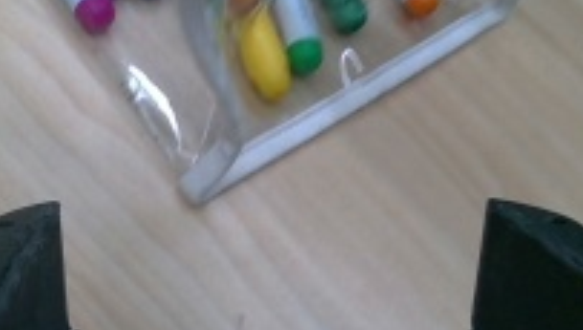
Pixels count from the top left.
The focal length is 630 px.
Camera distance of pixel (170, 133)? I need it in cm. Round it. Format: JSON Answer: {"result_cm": 23}
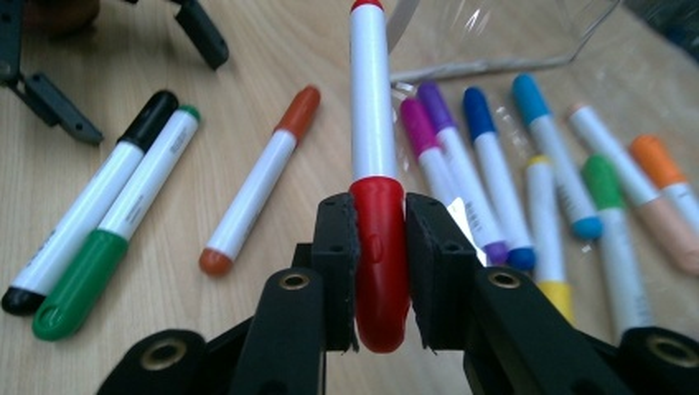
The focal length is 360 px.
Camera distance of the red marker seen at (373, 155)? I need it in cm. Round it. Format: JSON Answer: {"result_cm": 12}
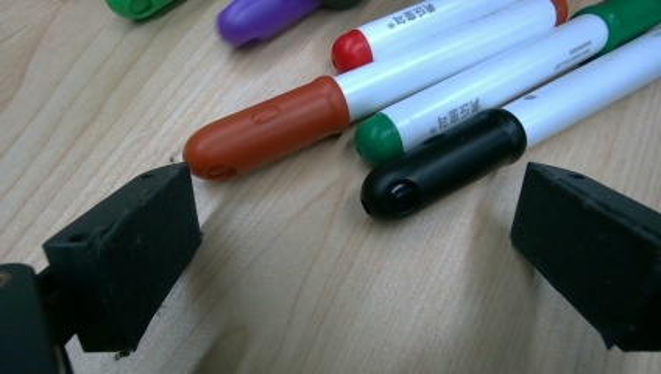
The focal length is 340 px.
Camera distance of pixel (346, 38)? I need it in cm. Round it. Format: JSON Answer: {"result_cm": 11}
